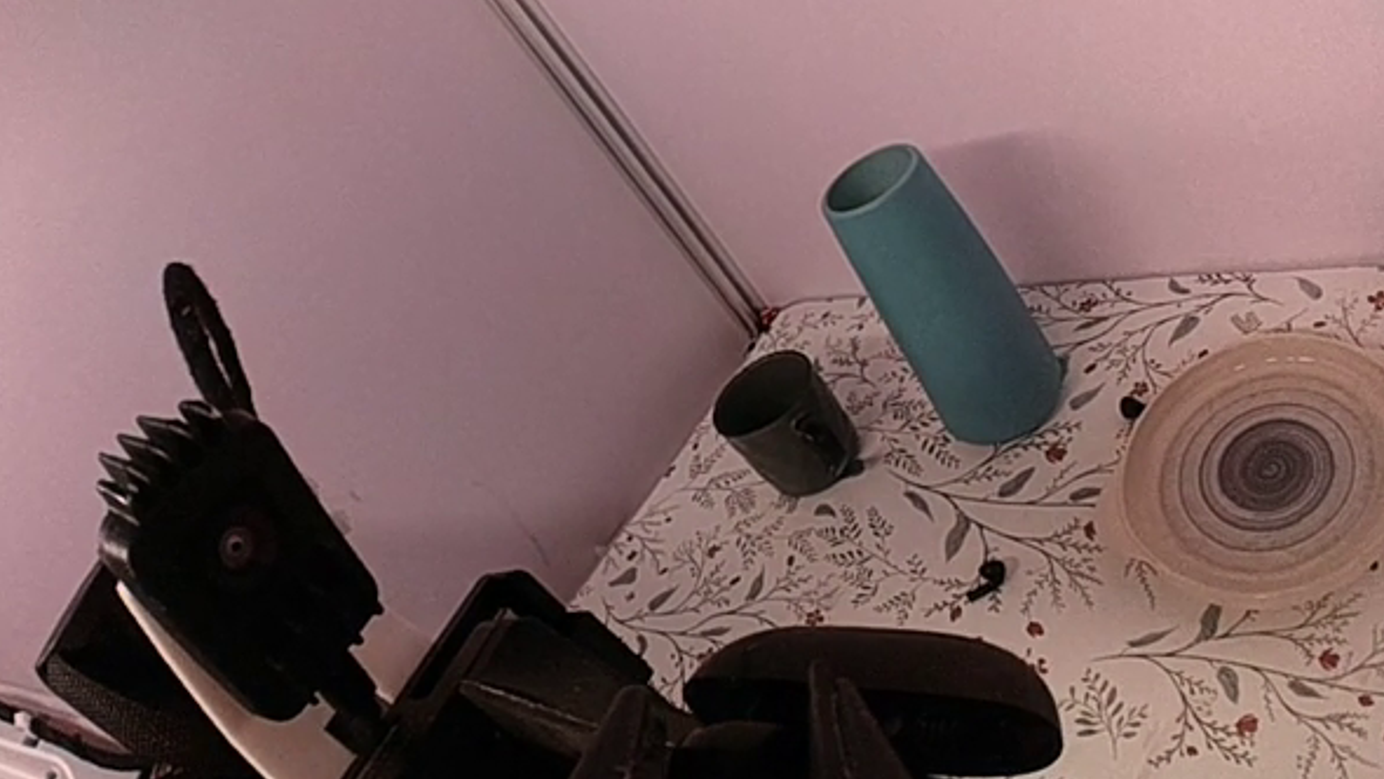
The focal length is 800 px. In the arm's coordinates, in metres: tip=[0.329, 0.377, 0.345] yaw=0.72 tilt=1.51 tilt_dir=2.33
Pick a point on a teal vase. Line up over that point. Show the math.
Teal vase: at (946, 299)
Spot straight below the gripper: below the image
Gap right in the image ≈ 0.031 m
Gap up in the image ≈ 0.369 m
Image right, in the arm's axes = (cos(yaw), sin(yaw)) = (cos(0.72), sin(0.72)) = (0.752, 0.659)
Image up, in the arm's axes = (-sin(yaw), cos(yaw)) = (-0.659, 0.752)
Move = gap right × image right + gap up × image up = 0.031 × (0.752, 0.659) + 0.369 × (-0.659, 0.752) = (-0.220, 0.298) m
Target = tip + move = (0.329, 0.377) + (-0.220, 0.298) = (0.109, 0.675) m
Length of the move = √((-0.220)² + 0.298²) = 0.370 m
Lined up already (within 0.02 m)? 0.370 ≥ 0.02, so no
